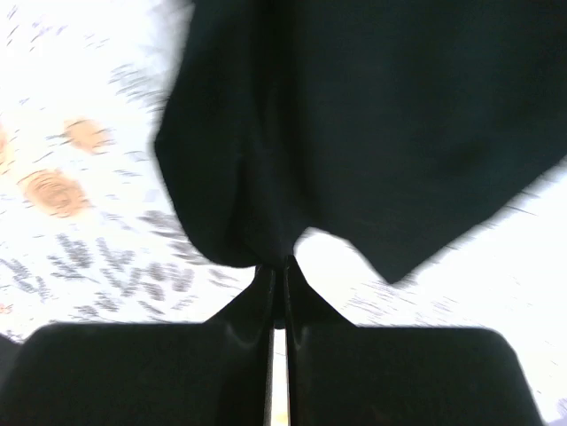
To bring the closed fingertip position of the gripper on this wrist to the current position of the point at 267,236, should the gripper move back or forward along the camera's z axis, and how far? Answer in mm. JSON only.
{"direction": "forward", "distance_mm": 21}

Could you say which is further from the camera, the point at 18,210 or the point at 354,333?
the point at 18,210

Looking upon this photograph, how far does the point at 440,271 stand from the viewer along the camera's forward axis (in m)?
0.217

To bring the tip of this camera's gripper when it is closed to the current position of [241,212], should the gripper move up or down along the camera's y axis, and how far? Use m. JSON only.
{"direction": "up", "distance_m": 0.021}

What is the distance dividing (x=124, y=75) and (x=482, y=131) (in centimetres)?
16.2

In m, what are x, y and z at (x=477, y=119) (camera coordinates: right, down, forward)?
(0.091, -0.045, 0.161)

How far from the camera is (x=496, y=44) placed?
0.145 meters

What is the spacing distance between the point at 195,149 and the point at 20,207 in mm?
94

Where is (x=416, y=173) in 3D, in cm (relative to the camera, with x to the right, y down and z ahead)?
(6.7, -2.2, 17.5)

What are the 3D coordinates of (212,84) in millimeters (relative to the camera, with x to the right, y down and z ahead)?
(-31, -57, 149)

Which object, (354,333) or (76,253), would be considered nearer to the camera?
(354,333)

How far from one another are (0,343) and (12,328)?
0.72 inches

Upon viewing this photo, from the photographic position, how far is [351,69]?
148 mm

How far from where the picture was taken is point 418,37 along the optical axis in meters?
0.142

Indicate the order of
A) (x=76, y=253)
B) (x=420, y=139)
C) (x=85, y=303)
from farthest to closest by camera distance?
(x=85, y=303) → (x=76, y=253) → (x=420, y=139)

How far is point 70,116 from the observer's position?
0.149 metres

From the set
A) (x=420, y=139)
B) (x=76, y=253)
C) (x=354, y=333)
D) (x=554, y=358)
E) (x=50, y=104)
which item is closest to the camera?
(x=354, y=333)

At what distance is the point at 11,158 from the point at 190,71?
0.304 ft

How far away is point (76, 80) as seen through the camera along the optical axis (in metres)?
0.141

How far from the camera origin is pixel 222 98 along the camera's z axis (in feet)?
0.501

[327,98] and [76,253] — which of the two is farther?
[76,253]

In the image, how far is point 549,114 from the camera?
0.527 feet

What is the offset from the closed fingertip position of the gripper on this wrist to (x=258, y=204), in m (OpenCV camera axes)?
(-0.011, -0.025, 0.025)

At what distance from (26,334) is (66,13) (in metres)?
0.198

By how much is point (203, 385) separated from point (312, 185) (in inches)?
5.95

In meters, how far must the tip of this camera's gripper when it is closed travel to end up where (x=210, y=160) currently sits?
0.059

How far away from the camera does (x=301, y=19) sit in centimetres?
13.6
